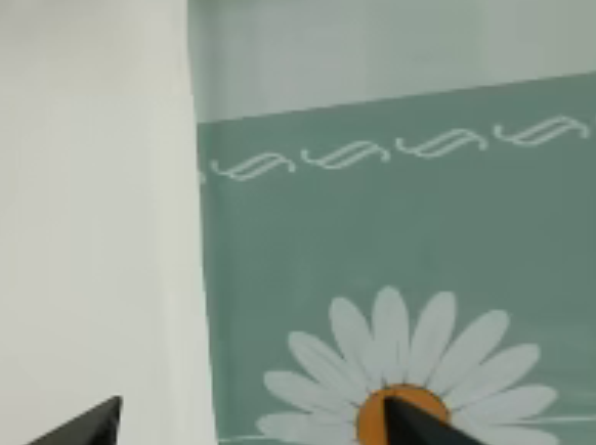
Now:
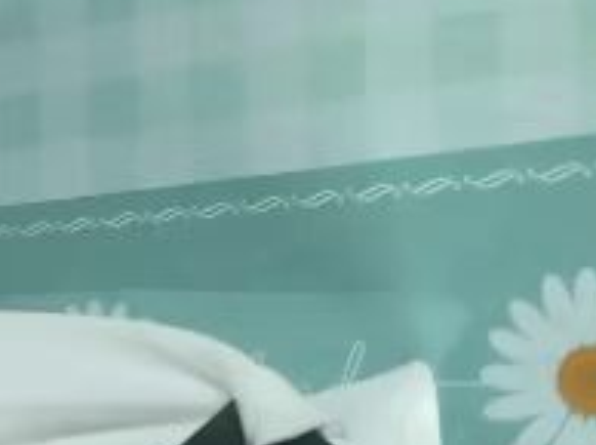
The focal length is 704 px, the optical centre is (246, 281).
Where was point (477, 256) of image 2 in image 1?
[245, 270]
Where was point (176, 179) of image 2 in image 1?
out of view
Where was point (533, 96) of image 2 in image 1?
[308, 30]
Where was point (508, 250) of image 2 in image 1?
[286, 260]
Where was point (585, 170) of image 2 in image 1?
[383, 144]
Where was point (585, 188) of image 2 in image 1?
[384, 171]
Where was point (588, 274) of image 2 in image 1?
[392, 295]
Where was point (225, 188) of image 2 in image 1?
out of view
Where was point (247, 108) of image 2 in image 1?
out of view
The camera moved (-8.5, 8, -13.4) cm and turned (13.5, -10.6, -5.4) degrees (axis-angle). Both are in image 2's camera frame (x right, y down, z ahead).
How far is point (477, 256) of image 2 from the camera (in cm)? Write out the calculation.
Same point in image 1: (245, 270)
Lens distortion: small
Without the rotation = (245, 270) rotated by (-13.5, 10.6, 5.4) degrees = (372, 446)
Shift in y = 446 − 256 = 190 px
Pixels from centre = 446 − 281 = 165 px
Depth = (focal length × move down − pixels from centre × move ahead) / shift = (704 × 8 − 165 × (-13.4)) / 190 = (5632 − (-2211)) / 190 = 7843 / 190 = 41.3 cm
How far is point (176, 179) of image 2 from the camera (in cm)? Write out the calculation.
Same point in image 1: out of view, so can't triangulate
Depth by eye ≈ 47.7 cm
